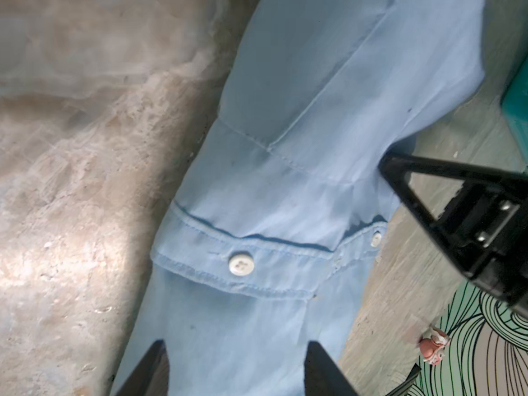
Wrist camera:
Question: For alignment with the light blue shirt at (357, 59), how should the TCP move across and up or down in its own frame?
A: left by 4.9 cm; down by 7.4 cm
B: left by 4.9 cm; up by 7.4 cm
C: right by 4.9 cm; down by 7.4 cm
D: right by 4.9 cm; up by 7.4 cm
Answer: D

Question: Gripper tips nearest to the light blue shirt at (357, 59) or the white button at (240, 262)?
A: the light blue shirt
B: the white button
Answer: B

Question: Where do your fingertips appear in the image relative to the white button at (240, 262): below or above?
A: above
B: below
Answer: B

